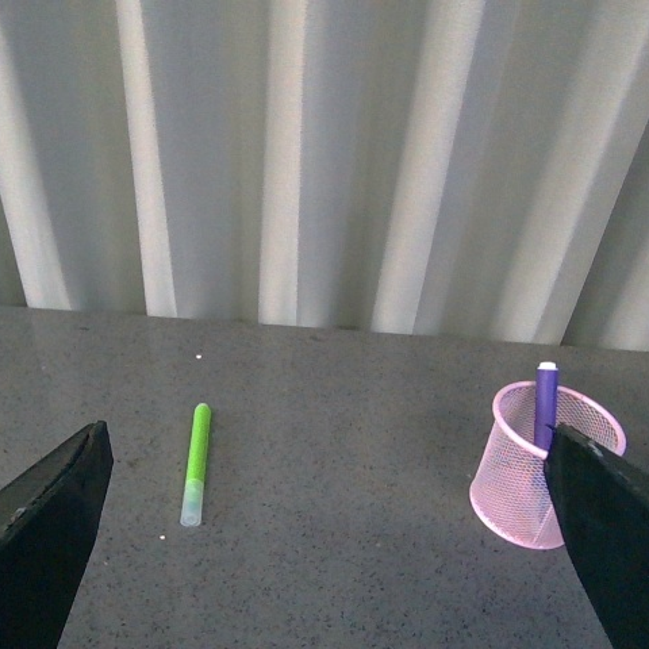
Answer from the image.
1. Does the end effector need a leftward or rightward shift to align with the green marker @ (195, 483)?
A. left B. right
A.
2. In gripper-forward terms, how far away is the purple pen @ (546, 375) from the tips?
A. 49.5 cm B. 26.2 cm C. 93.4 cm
B.
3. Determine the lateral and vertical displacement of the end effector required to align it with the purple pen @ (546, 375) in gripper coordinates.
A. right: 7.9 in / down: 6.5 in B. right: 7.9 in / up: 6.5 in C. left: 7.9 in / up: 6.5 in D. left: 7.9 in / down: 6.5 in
A.
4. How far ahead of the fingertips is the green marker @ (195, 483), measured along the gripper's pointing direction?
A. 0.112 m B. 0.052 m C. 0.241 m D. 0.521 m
C.
